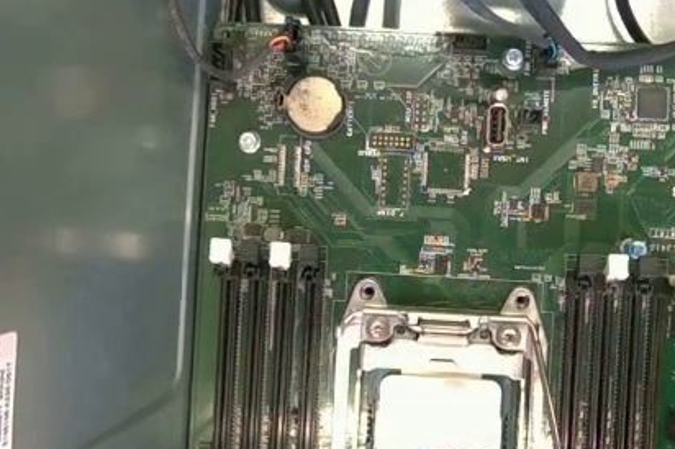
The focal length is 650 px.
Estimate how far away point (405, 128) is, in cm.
23.7
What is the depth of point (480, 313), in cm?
23.3
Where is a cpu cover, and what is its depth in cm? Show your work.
Position in the image: (434, 318)
Edges: (333, 407), (551, 407)
Span in the image = 551 − 333 = 218 px
Physical span ≈ 7.8 cm
Distance = focal length × physical span ÷ span in the image = 650 × 7.8 ÷ 218 = 23.3 cm
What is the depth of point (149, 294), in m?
0.205
